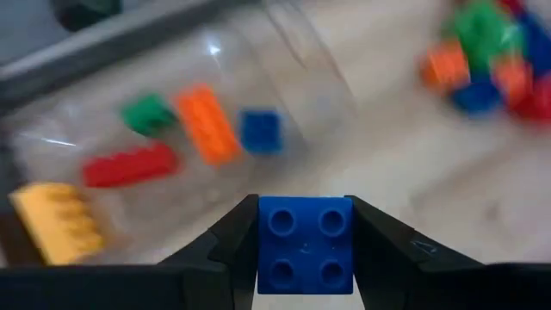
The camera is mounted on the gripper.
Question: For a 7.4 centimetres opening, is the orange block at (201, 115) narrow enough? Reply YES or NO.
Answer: YES.

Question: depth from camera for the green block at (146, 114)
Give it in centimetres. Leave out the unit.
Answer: 21.2

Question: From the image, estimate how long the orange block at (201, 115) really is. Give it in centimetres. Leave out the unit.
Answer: 6.6

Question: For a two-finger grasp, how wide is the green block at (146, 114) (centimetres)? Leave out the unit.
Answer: 3.3

